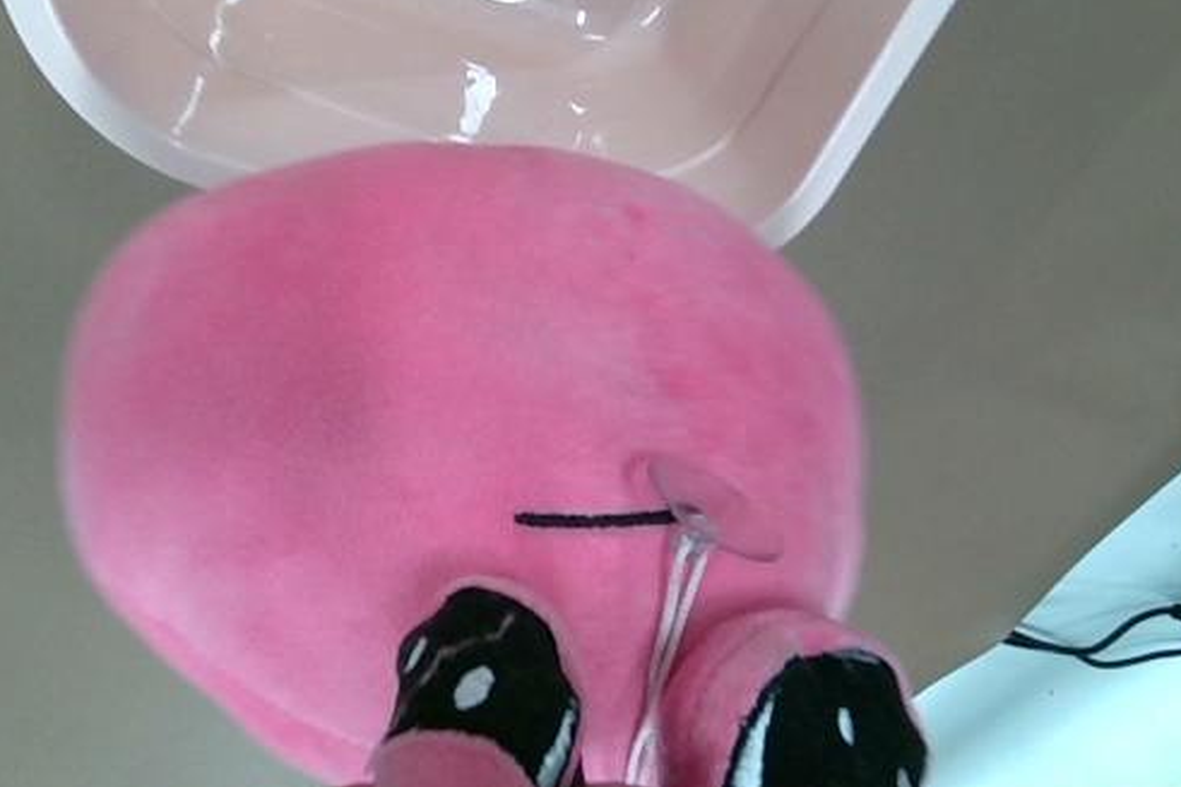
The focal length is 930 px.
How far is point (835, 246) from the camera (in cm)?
47.9
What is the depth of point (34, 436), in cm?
52.3
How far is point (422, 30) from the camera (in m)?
0.37
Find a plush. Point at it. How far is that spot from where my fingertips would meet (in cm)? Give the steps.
Where the fingertips would meet: at (497, 742), depth: about 16.4 cm
Plush: at (465, 446), depth: about 19.2 cm
Forward = object depth - fingertip depth = 19.2 - 16.4 = 2.8 cm
Right of the fingertips: about -0.8 cm
Down from the fingertips: about -5.1 cm
Total distance = sqrt(forward^2 + right^2 + down^2) = sqrt(2.8^2 + (-0.8)^2 + (-5.1)^2) = 5.9 cm
